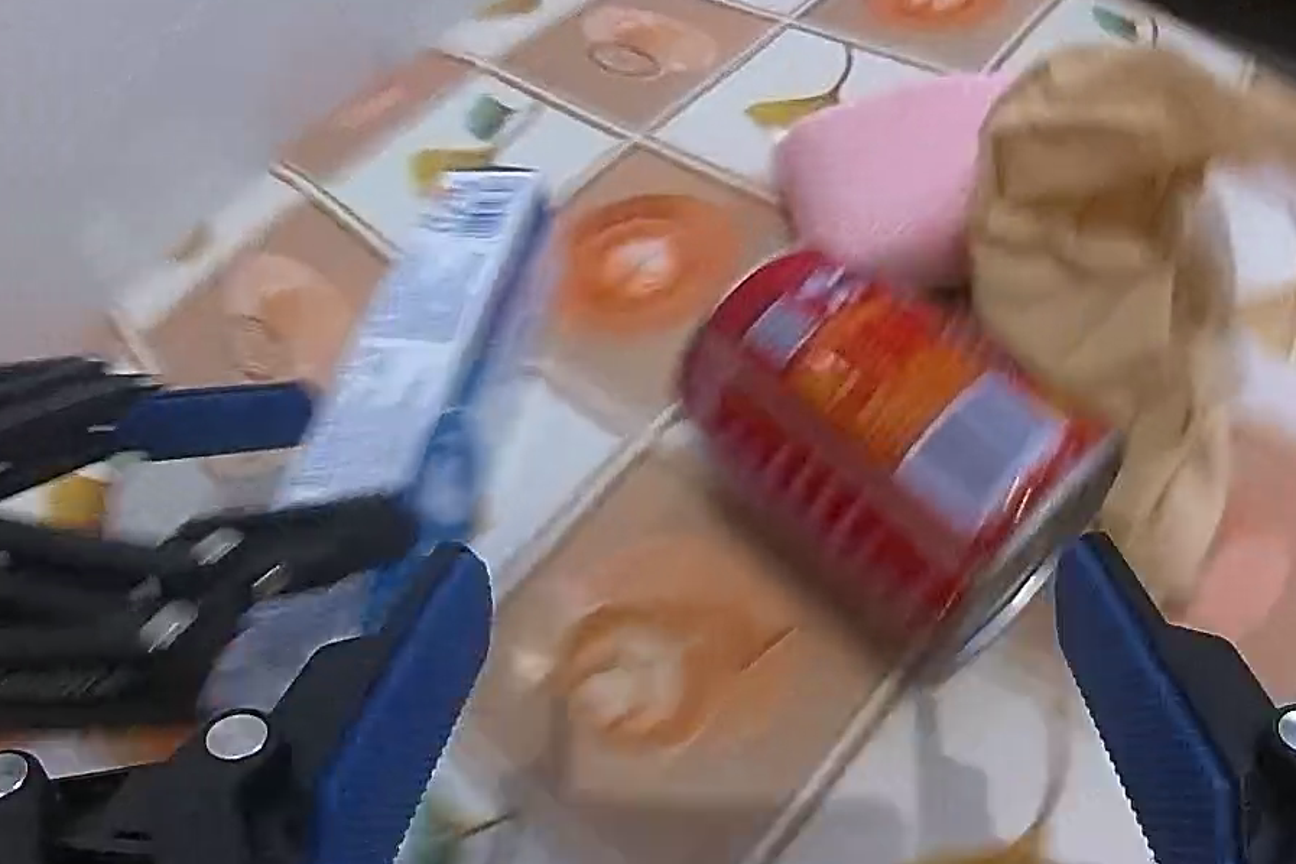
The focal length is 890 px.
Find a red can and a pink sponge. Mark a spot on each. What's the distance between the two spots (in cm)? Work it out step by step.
Red can: pixel (861, 412), depth ≈ 18.6 cm
Pink sponge: pixel (877, 176), depth ≈ 28.2 cm
Gap across the image ≈ 6.8 cm
Depth gap = 28.2 - 18.6 = 9.6 cm
Distance = sqrt(gap across the image^2 + depth gap^2) = sqrt(6.8^2 + 9.6^2) = 11.8 cm
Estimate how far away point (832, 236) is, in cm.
27.9
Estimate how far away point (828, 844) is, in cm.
18.4
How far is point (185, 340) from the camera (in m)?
0.293
